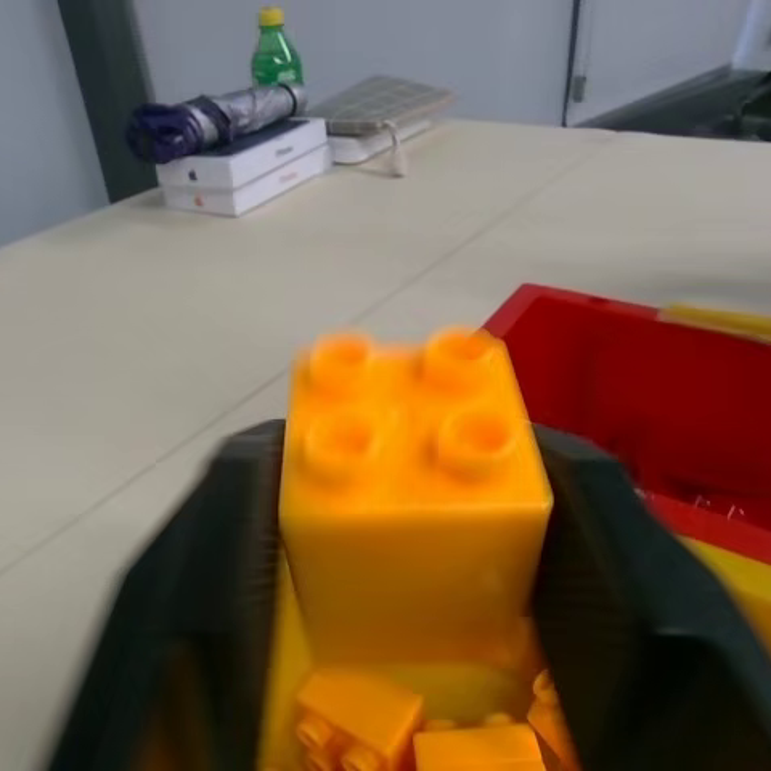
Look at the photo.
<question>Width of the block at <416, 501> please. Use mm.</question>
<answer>I'd estimate 32 millimetres.</answer>
